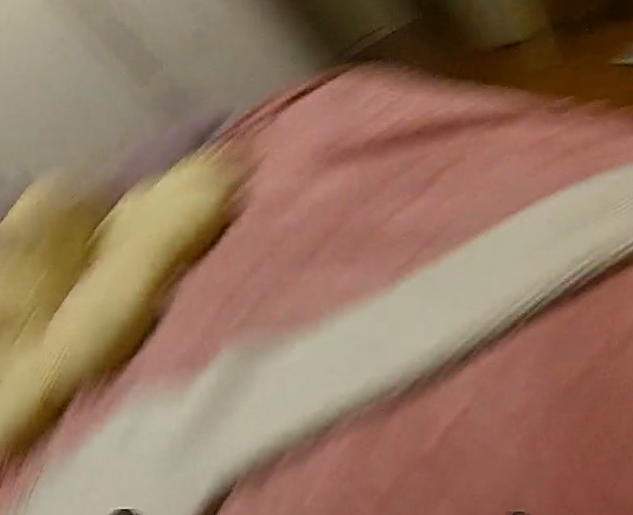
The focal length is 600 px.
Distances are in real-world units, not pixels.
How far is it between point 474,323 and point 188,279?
1.319 feet

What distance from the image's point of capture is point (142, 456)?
1.300 feet

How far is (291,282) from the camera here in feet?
1.492

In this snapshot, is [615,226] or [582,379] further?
[615,226]

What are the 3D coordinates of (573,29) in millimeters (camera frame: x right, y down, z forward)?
(900, -856, 1916)

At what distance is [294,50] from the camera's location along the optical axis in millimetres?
2216

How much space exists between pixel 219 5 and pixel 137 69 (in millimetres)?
383

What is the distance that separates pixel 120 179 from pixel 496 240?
1042 mm

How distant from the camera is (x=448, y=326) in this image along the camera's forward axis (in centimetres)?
28.5

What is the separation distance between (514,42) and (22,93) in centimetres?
185.1

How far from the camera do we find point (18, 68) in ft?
6.498

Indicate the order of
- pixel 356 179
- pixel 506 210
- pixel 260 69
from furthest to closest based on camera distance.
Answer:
pixel 260 69 > pixel 356 179 > pixel 506 210

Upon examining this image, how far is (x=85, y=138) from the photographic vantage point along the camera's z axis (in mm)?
2126

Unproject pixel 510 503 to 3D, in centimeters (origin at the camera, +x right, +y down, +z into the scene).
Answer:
(7.0, 8.5, 19.2)

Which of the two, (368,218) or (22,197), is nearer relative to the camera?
(368,218)

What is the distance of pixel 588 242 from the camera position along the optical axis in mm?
267

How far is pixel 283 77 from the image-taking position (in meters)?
2.240

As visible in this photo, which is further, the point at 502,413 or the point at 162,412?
the point at 162,412

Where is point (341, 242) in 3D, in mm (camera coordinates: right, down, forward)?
(18, -12, 455)

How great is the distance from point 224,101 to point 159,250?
167.7cm

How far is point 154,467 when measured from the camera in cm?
37.4

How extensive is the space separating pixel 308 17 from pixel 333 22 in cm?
16.4

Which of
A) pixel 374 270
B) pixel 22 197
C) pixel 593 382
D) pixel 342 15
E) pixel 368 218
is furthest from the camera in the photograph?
pixel 342 15
